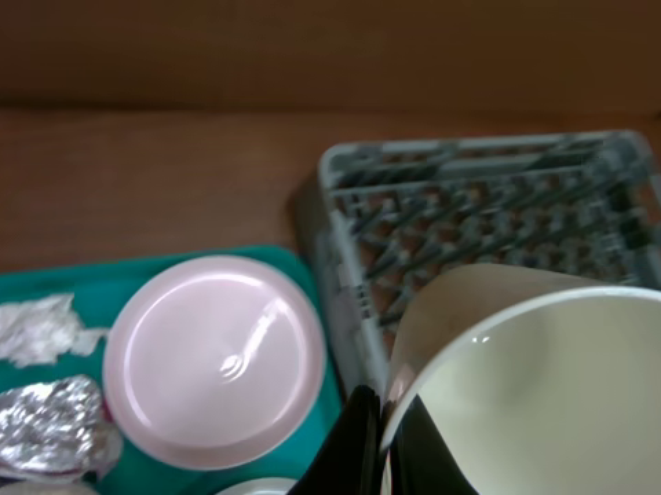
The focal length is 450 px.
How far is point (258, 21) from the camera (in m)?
0.40
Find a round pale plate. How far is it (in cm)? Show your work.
Location: (215, 349)
Edges: (103, 363), (322, 363)
Apparent span = 322 − 103 = 219 px
Physical span ≈ 18.5 cm
Distance = focal length × physical span ÷ apparent span = 450 × 18.5 ÷ 219 = 38.0 cm
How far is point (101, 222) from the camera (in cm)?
41.5
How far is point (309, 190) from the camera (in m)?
0.44
